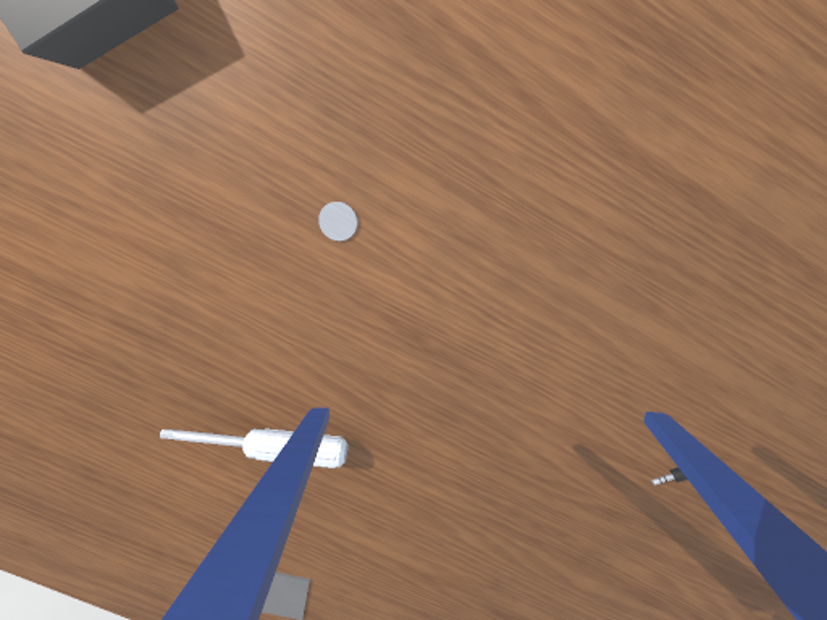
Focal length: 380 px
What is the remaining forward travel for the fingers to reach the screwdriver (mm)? About 93 millimeters, forward only.
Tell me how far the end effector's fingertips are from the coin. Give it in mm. Distance is 141 millimeters.
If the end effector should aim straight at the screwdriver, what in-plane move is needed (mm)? 124 millimeters to the left and 103 millimeters down, then it's aligned.
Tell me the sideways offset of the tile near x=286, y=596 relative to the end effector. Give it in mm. Around 136 millimeters to the left.
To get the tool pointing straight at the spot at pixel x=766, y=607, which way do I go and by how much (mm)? Shift it 257 millimeters to the right and 260 millimeters down.
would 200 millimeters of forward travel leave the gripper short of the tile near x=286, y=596 No
